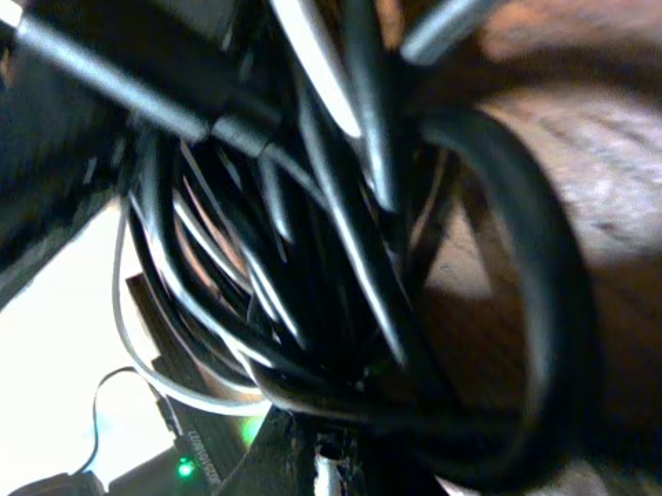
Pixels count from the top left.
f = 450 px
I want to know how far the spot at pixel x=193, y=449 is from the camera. Depth: 33.2cm.
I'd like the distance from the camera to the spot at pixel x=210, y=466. Somewhere near 32.2cm.
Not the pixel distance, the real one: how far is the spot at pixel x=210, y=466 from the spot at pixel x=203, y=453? It comes to 1.1cm.
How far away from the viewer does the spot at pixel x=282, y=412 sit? The depth is 7.8cm.
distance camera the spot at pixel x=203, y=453 Roughly 32.9cm.
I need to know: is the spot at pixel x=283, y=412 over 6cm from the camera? yes
